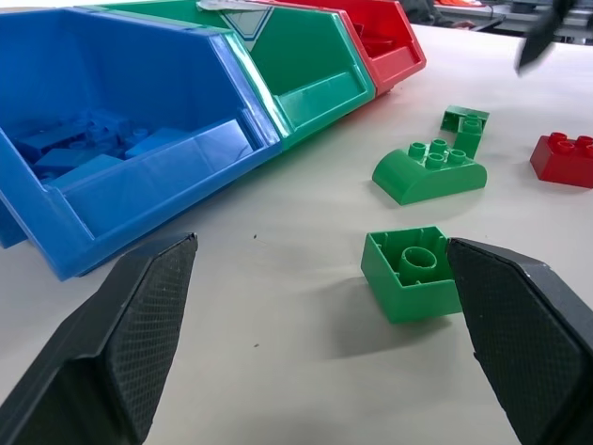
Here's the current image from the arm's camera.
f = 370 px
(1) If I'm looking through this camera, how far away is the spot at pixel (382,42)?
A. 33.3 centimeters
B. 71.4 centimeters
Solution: A
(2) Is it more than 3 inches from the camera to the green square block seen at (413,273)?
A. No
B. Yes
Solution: B
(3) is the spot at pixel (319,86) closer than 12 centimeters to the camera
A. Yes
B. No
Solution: B
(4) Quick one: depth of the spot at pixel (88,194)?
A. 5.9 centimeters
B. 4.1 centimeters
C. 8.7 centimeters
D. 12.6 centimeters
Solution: D
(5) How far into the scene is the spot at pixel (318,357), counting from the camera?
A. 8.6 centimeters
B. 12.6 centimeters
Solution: B
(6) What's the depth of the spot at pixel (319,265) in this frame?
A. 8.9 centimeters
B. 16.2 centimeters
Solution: B
